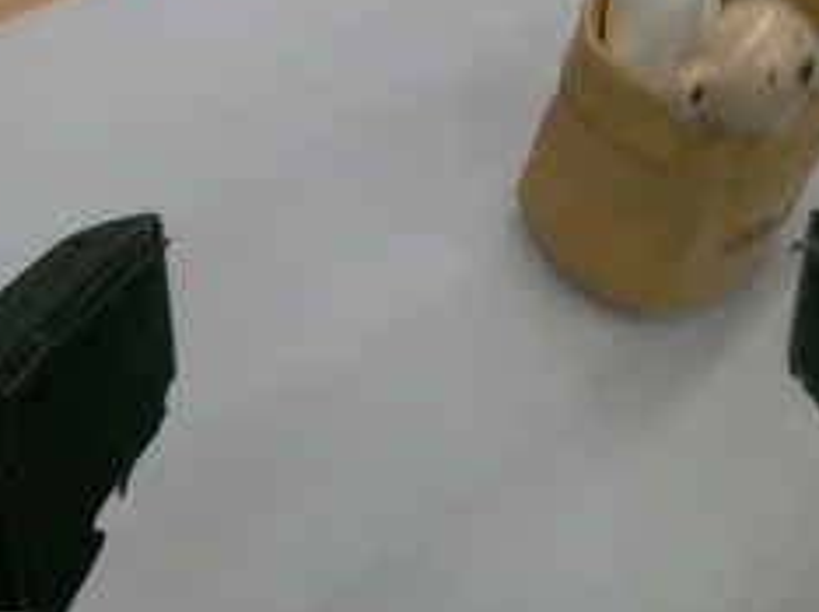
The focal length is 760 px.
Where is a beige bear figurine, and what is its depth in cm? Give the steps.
Position in the image: (743, 68)
Opposite edges: (706, 124), (792, 9)
Span in the image = √((792 − 706)² + (124 − 9)²) = 144 px
Physical span ≈ 2.8 cm
Distance from the camera = focal length × physical span ÷ span in the image = 760 × 2.8 ÷ 144 = 14.8 cm
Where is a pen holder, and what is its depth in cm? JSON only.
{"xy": [656, 197], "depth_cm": 18.8}
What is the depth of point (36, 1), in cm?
35.1
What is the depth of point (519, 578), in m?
0.179
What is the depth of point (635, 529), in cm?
18.6
